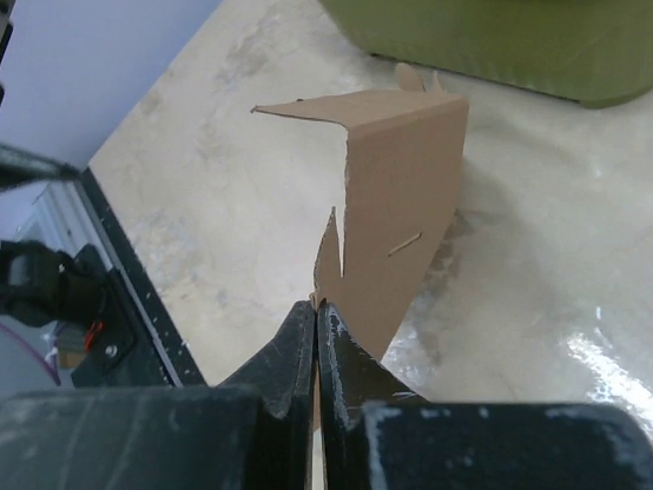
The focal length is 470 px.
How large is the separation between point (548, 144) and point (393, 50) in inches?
7.16

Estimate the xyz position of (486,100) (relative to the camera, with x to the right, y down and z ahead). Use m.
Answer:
(0.156, -0.141, 0.454)

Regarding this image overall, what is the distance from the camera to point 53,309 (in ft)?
1.755

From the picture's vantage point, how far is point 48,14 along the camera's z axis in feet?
2.063

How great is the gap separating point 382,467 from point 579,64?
38.9cm

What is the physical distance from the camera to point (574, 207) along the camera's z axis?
38.6cm

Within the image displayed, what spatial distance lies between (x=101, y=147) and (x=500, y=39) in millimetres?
640

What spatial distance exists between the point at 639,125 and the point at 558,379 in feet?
0.719

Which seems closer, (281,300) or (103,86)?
(281,300)

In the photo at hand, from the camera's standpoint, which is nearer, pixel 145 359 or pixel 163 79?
pixel 145 359

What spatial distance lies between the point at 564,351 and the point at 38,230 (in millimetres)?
786

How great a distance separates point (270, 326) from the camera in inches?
19.34

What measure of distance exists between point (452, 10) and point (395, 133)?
0.215 m

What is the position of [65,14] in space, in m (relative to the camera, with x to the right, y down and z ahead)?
(-0.364, -0.321, 0.639)

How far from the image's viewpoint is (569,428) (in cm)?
3.2

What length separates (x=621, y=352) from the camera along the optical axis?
33.9cm

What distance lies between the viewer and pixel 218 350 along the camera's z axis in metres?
0.514

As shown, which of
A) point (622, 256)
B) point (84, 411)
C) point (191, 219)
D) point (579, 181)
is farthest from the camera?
point (191, 219)

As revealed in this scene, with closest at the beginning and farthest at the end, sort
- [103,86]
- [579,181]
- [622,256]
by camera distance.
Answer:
[622,256]
[579,181]
[103,86]

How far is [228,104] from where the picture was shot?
2.089ft

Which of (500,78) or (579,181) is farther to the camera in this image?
(500,78)

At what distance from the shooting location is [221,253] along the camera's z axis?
55.6 cm

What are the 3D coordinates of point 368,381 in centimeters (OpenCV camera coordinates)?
(0.7, 2.4, 8.3)
